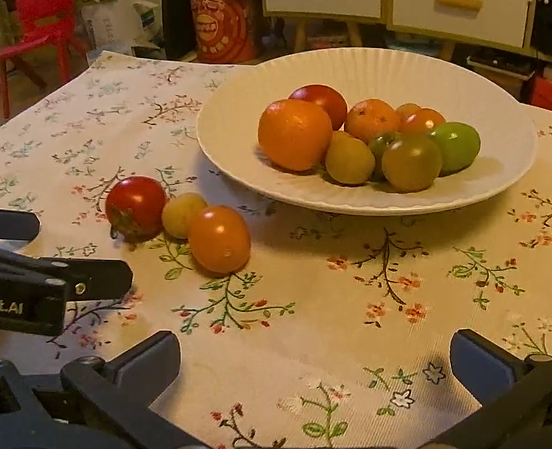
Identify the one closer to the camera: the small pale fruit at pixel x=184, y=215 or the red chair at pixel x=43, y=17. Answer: the small pale fruit
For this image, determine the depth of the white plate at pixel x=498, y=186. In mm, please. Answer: 170mm
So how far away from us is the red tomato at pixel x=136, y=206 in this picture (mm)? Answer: 215mm
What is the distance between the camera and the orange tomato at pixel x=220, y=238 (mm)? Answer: 190mm
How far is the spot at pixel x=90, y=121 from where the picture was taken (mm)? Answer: 358mm
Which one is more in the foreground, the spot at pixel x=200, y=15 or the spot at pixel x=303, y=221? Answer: the spot at pixel x=303, y=221
